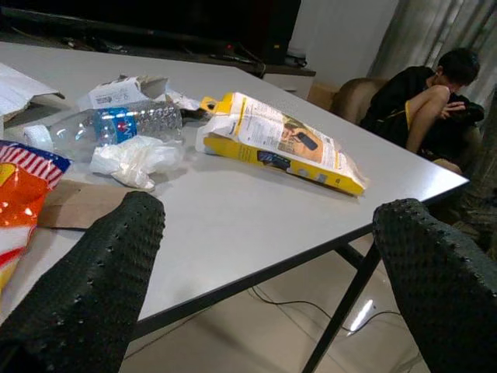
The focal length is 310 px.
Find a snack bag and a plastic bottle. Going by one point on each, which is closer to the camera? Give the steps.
Snack bag: at (247, 131), depth ≈ 36.8 cm
Plastic bottle: at (74, 136), depth ≈ 29.9 cm
Compare the depths: 29.9 < 36.8
Closer: plastic bottle
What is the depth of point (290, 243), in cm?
27.6
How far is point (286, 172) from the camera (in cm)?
39.3
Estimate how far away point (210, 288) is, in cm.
21.3
